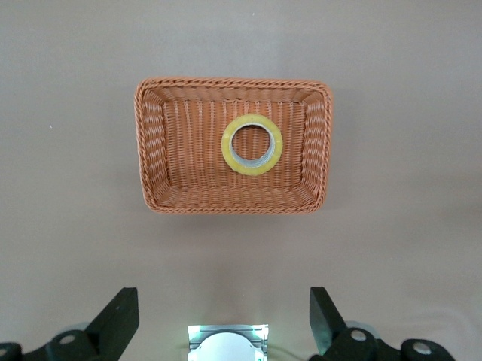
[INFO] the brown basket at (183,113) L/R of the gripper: Left.
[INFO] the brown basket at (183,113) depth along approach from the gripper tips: 40.6 centimetres.
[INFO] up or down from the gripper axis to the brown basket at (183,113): Up.
